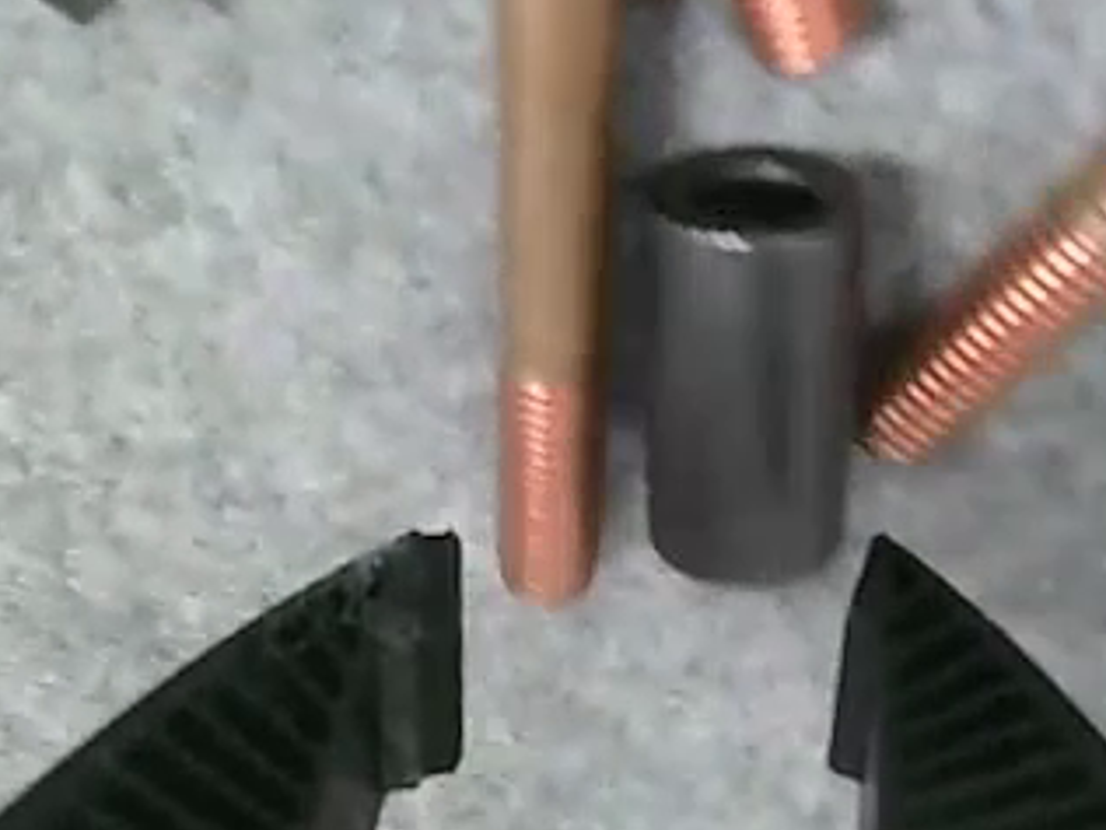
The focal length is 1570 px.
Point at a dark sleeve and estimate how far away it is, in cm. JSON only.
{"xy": [754, 362], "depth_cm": 12.7}
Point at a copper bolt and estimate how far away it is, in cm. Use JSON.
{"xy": [554, 222], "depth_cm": 12.7}
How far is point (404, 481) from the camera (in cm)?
15.5
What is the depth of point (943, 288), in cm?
14.0
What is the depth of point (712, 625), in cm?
16.0
